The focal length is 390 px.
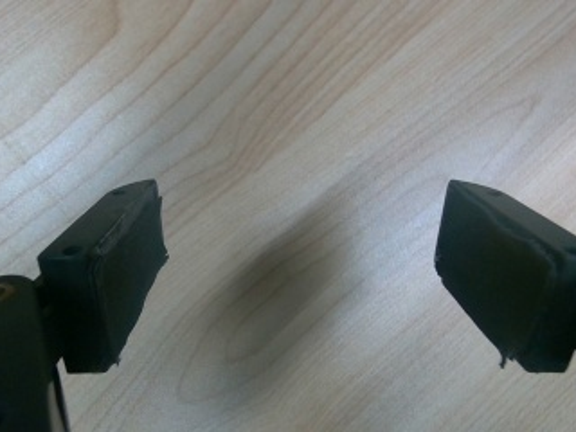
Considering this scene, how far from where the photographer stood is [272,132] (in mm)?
145

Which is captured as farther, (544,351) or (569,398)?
(569,398)

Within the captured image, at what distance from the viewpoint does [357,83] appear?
0.149 metres

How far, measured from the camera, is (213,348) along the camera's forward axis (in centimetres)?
13.7

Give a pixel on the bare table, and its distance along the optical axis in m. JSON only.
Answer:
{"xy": [270, 108], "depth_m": 0.145}

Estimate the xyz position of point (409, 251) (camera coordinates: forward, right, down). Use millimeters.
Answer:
(146, 45, 13)

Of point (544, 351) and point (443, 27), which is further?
point (443, 27)

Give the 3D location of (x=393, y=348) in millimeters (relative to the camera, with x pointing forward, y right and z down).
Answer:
(143, 38, 48)

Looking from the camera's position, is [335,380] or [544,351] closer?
[544,351]

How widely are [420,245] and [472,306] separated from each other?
5.5 centimetres

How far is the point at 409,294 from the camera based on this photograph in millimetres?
145

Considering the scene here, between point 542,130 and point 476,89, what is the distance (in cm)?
3.1

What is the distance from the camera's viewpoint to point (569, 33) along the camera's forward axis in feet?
0.521

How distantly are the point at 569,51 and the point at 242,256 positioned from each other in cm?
15.2

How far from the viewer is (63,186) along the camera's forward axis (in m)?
0.136

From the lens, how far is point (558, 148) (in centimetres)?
15.5

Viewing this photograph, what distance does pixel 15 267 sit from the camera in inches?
5.23
